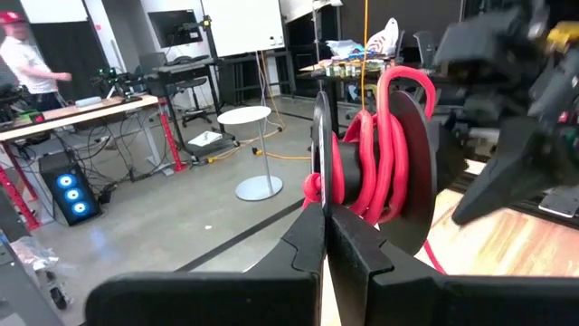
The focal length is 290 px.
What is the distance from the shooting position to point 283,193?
7.897ft

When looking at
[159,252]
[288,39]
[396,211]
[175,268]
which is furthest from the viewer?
[288,39]

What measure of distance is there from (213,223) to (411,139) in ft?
7.00

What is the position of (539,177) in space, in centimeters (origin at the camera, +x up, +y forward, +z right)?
(-0.8, 19.8, 16.9)

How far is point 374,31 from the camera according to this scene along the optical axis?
11.778 feet

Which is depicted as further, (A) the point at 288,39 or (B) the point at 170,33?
(A) the point at 288,39

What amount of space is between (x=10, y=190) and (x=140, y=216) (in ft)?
3.47

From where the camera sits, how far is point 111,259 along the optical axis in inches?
74.46

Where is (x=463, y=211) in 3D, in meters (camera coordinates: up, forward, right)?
(-0.031, 0.199, 0.117)

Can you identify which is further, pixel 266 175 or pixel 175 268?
pixel 266 175

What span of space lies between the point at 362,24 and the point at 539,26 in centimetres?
401.2

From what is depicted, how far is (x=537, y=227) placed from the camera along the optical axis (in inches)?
21.97

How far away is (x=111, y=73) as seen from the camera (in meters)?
2.92

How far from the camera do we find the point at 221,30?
4.12 meters

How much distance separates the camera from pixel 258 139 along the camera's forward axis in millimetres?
3654

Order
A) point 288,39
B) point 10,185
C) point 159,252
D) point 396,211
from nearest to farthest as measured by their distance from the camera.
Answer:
1. point 396,211
2. point 159,252
3. point 10,185
4. point 288,39

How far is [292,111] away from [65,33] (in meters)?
3.03

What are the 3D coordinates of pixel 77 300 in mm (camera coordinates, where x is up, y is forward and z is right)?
(-741, 1599, -1188)

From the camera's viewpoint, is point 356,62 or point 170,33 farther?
point 170,33

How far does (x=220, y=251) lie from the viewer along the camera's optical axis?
1.83m

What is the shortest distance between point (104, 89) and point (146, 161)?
85.9 centimetres

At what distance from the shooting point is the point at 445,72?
0.735 feet

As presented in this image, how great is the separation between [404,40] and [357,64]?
1.48 metres
